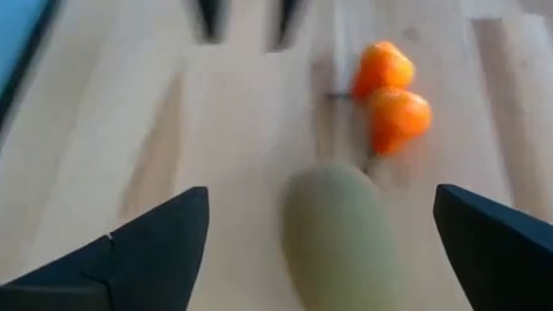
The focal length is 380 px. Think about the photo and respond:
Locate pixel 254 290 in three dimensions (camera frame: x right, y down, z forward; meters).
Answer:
(-0.011, 0.067, 0.194)

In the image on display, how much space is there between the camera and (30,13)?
0.33 metres

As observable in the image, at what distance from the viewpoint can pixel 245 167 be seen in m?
0.22

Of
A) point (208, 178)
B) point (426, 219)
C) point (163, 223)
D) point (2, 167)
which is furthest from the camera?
point (2, 167)

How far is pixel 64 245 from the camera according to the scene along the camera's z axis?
0.22 meters

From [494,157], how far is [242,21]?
0.616 ft

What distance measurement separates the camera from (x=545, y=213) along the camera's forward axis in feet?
0.59

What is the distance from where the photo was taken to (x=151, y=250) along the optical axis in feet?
0.24

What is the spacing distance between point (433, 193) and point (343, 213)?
4.8cm

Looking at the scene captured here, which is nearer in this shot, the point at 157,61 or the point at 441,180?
the point at 441,180

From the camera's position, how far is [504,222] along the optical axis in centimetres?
7.8

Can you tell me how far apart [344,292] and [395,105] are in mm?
96

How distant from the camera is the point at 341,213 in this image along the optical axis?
0.20 metres

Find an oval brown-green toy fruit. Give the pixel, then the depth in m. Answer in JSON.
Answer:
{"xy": [343, 238], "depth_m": 0.196}

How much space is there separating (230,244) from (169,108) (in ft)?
0.33

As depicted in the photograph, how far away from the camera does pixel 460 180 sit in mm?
196

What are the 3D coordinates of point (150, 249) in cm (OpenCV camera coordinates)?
(-2.3, 1.7, 7.3)

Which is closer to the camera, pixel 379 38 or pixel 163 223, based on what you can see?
pixel 163 223
